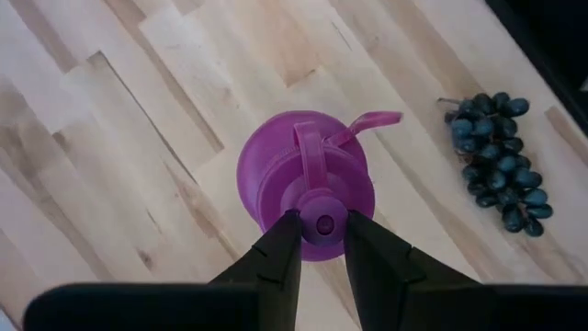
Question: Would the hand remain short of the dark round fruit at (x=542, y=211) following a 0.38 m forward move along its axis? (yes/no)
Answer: no

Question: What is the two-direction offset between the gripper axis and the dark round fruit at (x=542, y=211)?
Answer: Aligning the claw with the dark round fruit at (x=542, y=211) in the gripper frame takes 0.225 m to the right and 0.080 m down.

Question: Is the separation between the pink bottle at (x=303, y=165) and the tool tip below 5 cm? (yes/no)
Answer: yes

